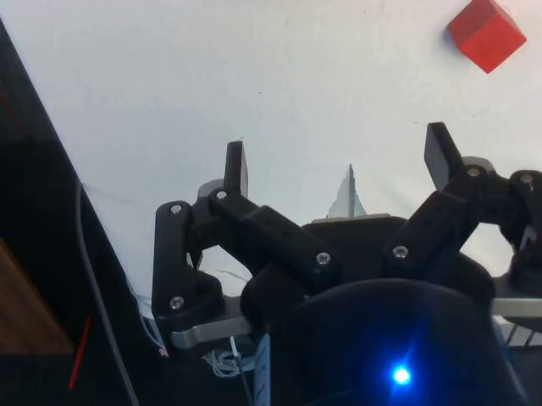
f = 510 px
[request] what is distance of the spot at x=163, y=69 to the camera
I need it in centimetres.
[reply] 59.6
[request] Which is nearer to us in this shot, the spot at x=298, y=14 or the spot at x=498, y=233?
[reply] spot at x=298, y=14
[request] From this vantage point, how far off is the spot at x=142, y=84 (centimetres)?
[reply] 61.1
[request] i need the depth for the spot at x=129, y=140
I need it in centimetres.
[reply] 67.3
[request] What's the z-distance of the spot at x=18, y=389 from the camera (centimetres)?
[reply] 109.8
